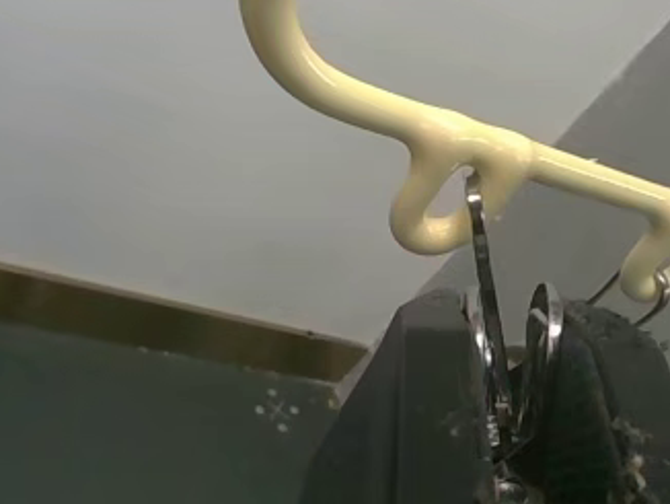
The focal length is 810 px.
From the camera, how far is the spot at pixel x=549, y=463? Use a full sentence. The distance from the camera to the spot at pixel x=549, y=463 is 8.3 centimeters.
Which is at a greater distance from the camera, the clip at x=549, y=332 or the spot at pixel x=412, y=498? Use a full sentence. Of the clip at x=549, y=332 and the spot at pixel x=412, y=498, the camera is farther from the clip at x=549, y=332.
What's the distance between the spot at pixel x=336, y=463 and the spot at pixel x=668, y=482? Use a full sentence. The straight-line distance between the spot at pixel x=336, y=463 and the spot at pixel x=668, y=482 is 2.8 centimeters.
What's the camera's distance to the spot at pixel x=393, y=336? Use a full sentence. From the lens, the spot at pixel x=393, y=336 is about 8.1 centimeters away.
